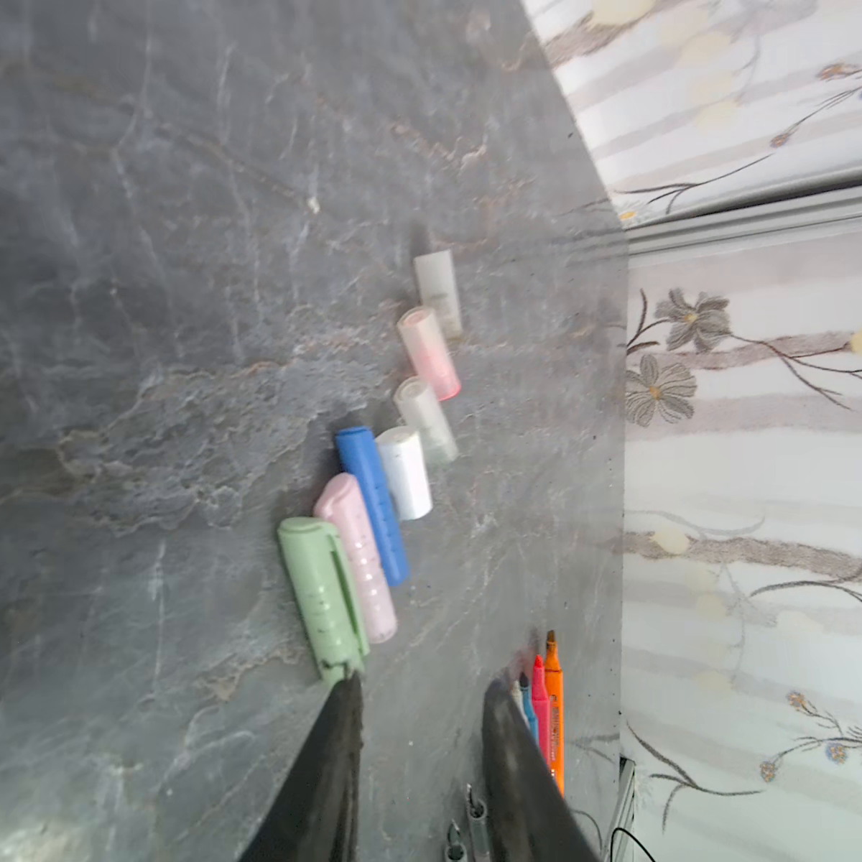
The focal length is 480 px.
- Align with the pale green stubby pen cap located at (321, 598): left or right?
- left
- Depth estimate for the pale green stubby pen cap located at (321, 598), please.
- 14.1 centimetres
